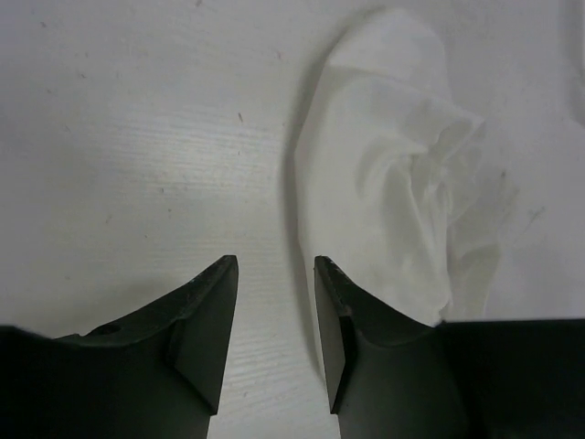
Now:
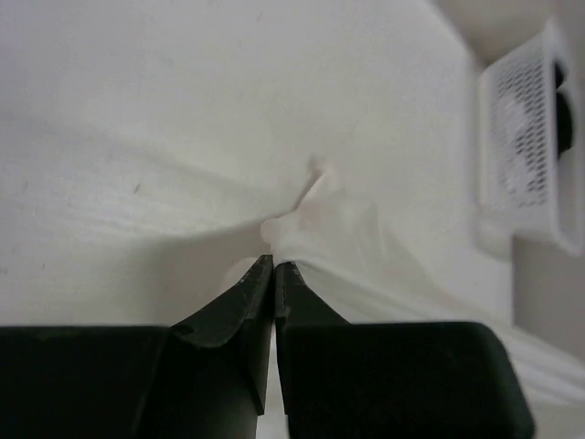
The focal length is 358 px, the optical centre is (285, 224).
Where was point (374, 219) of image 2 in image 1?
[455, 70]
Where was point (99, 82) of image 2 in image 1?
out of view
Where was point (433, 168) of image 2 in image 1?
[523, 19]
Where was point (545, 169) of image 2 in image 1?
out of view
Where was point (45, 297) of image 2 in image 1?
[125, 111]
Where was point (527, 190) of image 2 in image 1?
out of view
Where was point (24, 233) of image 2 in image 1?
[96, 42]
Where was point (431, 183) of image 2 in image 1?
[521, 36]
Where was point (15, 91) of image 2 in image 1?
out of view
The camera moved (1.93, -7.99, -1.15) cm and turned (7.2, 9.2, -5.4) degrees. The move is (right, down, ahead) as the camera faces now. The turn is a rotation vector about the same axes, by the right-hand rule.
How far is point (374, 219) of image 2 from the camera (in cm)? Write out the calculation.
Same point in image 1: (455, 70)
Lens distortion: small
Without the rotation = (455, 70) rotated by (-7.2, -9.2, 5.4) degrees = (394, 140)
Disparity in y = 140 - 219 = -79 px
Pixels from centre = 140 - 224 = -84 px
Depth = (focal length * move down - pixels from centre * move ahead) / disparity = (358 * (-7.99) - (-84) * (-1.15)) / (-79) = (-2860.42 - 96.6) / (-79) = -2957.02 / (-79) = 37.4 cm
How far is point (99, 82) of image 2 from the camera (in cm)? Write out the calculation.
Same point in image 1: out of view, so can't triangulate
Depth ~ 20.1 cm
